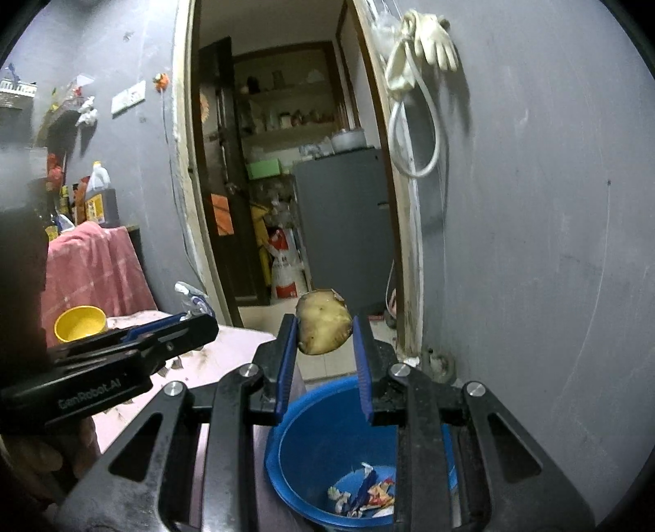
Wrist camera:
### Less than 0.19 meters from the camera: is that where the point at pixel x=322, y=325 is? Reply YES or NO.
YES

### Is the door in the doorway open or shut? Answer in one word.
Open

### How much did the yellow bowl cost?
The photo doesn't show what the yellow bowl cost, so I can't tell.

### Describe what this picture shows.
A gripper holds a potato above a blue bin with some wrappers in it, in front of a doorway leading to a room with shelves and a grey cabinet or fridge.

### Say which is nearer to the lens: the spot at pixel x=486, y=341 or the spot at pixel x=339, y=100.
spot at pixel x=486, y=341

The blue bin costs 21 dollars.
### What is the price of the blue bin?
The blue bin costs 21 dollars.

